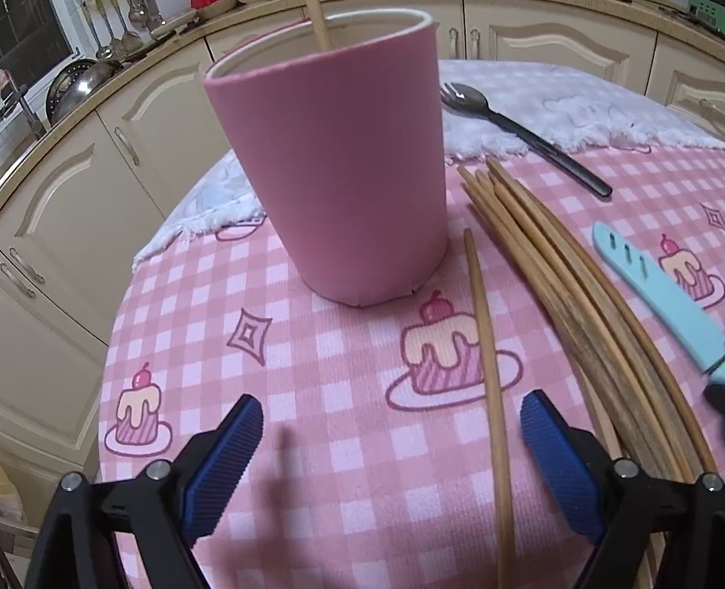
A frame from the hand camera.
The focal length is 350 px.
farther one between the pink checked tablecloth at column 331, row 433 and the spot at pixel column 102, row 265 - The spot at pixel column 102, row 265.
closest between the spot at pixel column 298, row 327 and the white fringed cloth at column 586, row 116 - The spot at pixel column 298, row 327.
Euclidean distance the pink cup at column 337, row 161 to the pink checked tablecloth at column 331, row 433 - 4 inches.
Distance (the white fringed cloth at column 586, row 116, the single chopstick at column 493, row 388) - 10 inches.
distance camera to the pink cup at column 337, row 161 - 4 inches.
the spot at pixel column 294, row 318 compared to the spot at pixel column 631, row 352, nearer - The spot at pixel column 631, row 352.
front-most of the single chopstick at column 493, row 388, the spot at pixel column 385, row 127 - The spot at pixel column 385, row 127.
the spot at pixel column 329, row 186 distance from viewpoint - 4 inches.
